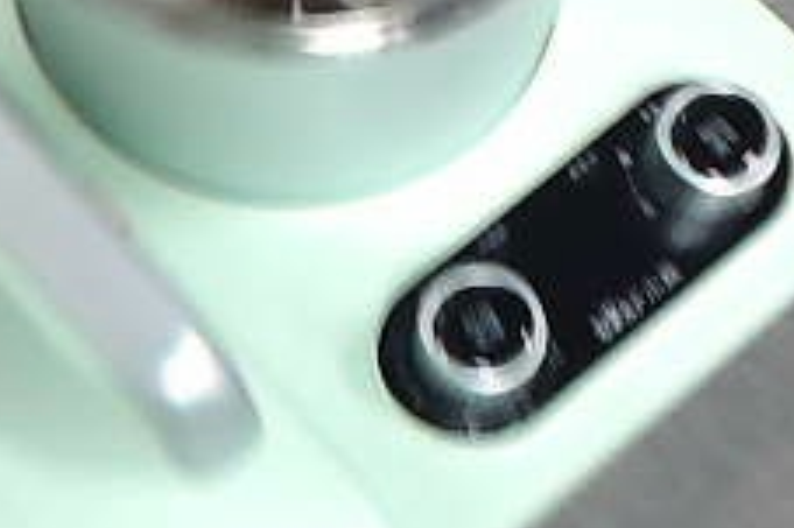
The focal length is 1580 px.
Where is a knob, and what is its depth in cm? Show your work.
Location: (711, 159)
Edges: (644, 186), (776, 120)
Size in pixels = sqrt((776 - 644)**2 + (186 - 120)**2) = 148 px
Physical size ~ 3.8 cm
Distance from the camera = focal length * physical size / size in pixels = 1580 * 3.8 / 148 = 40.6 cm
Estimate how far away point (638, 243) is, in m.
0.430
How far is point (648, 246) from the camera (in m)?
0.430
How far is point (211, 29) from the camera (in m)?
0.347
